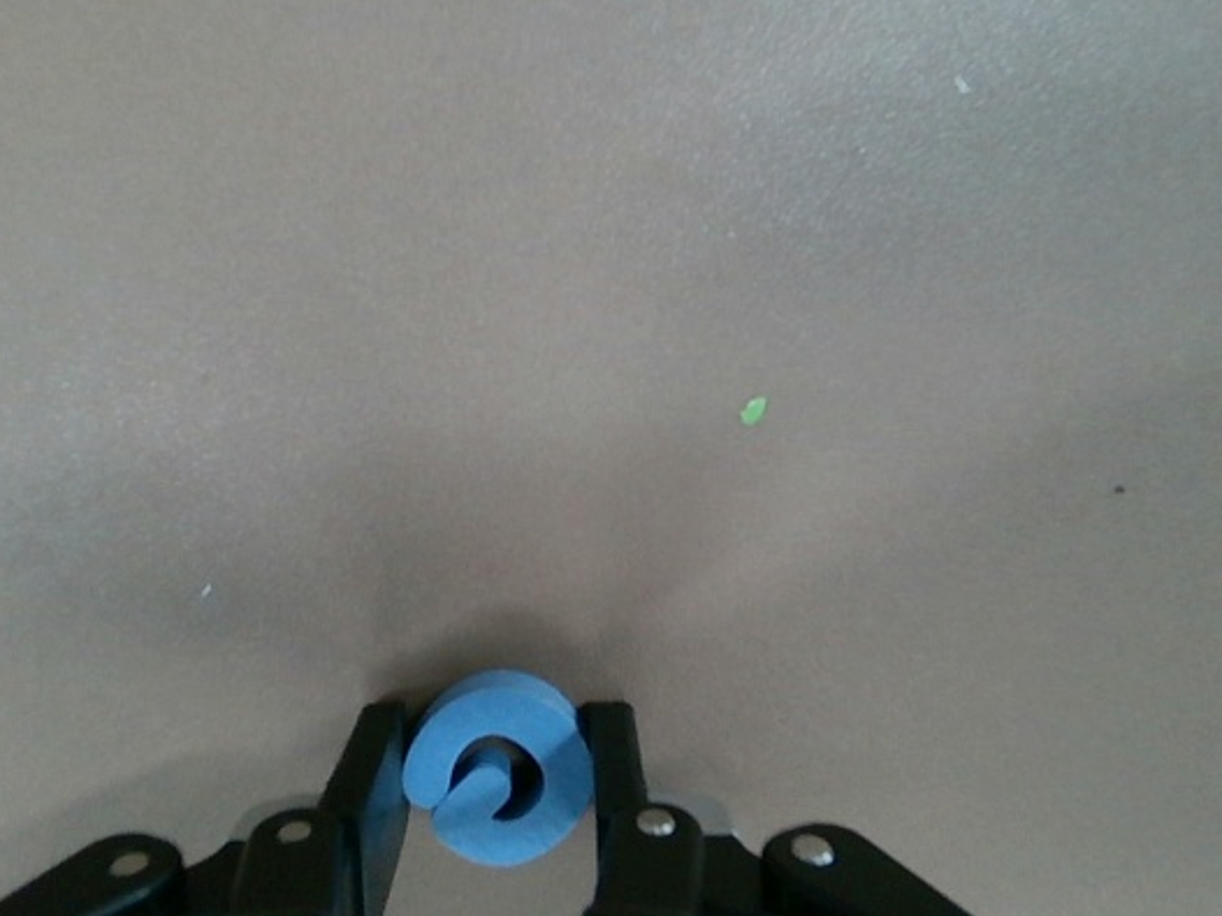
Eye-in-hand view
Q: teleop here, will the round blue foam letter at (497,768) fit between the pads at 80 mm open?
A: yes
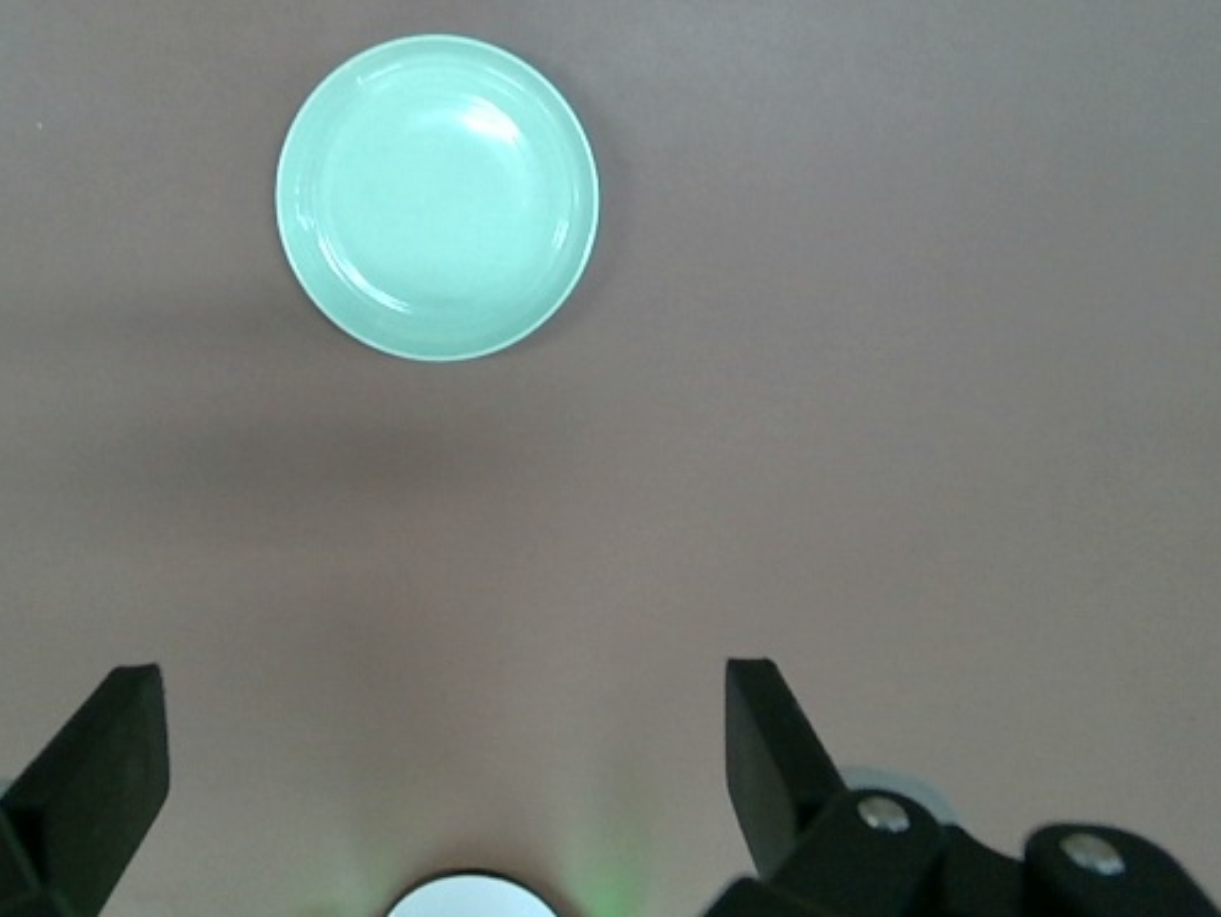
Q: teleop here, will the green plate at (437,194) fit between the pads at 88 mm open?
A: no
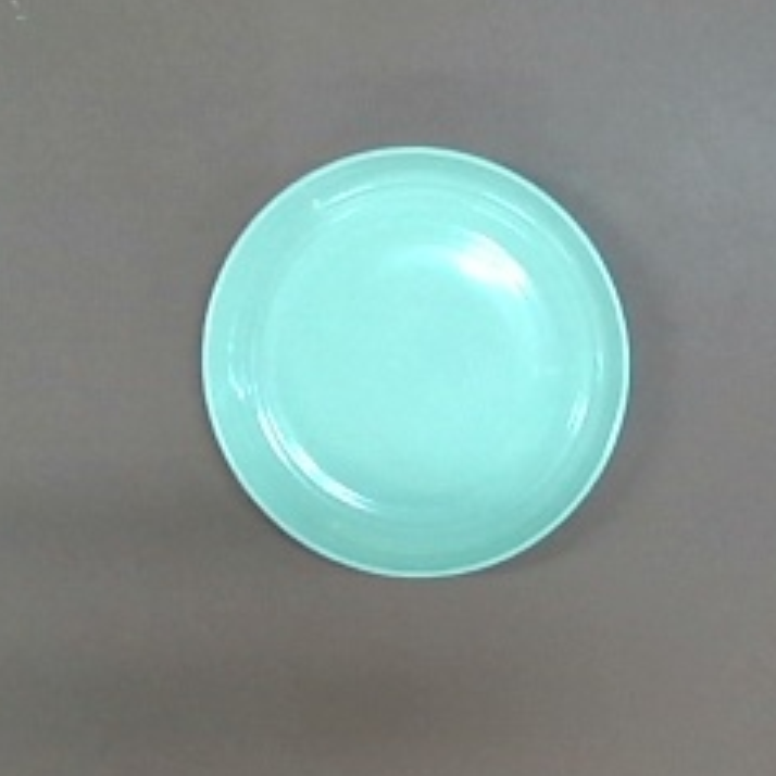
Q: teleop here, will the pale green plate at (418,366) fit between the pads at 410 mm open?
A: yes
